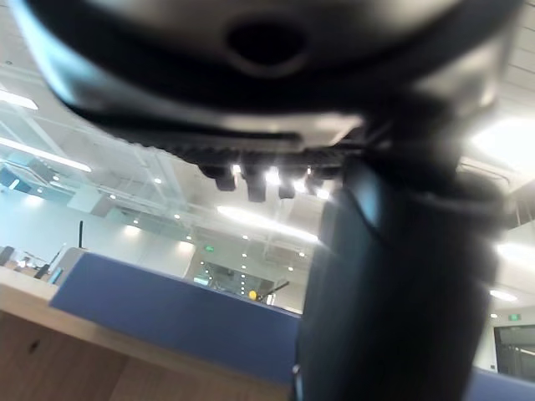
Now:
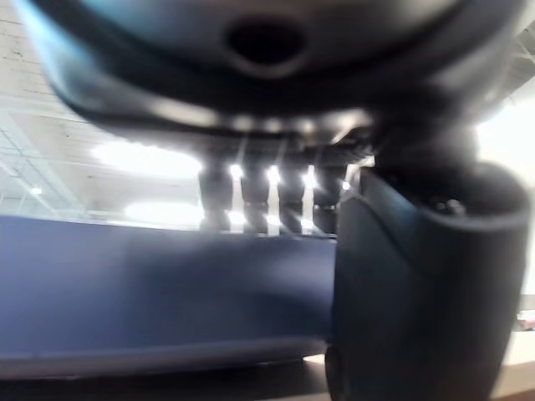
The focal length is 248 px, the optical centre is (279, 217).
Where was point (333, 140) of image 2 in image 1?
on the gripper
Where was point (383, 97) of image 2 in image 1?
on the gripper
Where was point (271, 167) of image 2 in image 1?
on the gripper
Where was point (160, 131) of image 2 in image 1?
on the gripper
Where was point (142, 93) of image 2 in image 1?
on the gripper
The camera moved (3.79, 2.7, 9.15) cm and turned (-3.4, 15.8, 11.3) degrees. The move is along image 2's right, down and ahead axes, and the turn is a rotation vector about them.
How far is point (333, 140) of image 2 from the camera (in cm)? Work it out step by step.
Same point in image 1: it moves with the camera, so can't triangulate
Depth by eye ≈ 5.8 cm
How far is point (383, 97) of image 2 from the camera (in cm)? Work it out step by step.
Same point in image 1: it moves with the camera, so can't triangulate
Depth by eye ≈ 4.9 cm
